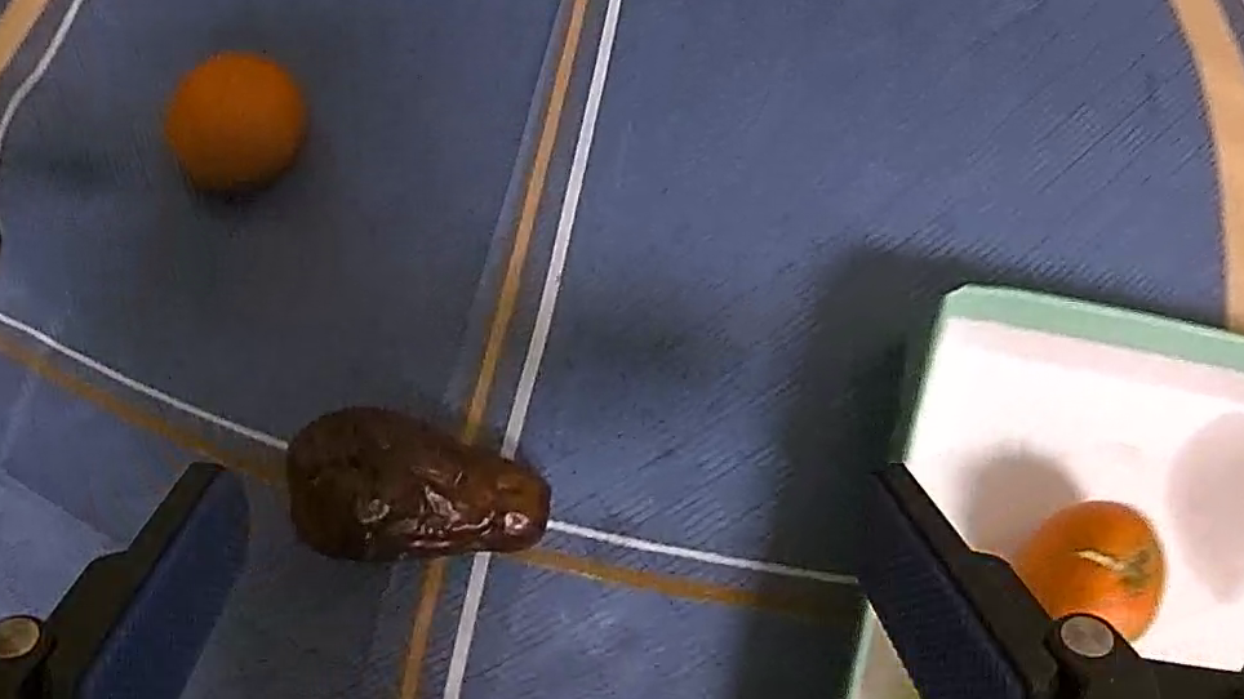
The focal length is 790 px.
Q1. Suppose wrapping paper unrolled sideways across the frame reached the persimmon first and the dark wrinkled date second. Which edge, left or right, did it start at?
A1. Right.

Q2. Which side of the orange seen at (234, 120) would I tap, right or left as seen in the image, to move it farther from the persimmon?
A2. Right.

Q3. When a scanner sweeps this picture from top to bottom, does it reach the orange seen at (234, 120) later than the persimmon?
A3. No.

